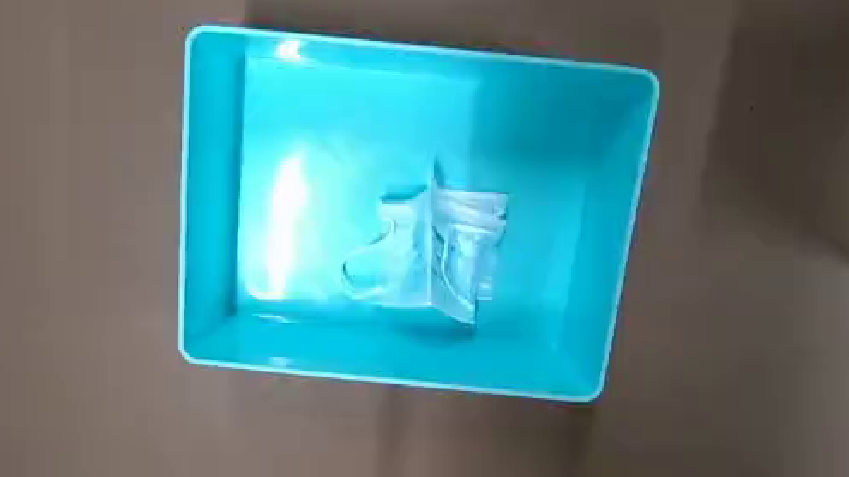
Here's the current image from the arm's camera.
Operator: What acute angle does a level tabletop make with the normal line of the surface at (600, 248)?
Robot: 4°
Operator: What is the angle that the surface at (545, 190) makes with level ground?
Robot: 0°
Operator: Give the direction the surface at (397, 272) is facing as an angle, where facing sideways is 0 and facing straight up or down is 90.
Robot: 85°
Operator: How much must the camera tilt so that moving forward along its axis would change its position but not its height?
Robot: 81°
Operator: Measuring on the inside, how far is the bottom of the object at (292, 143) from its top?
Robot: 9.7 cm
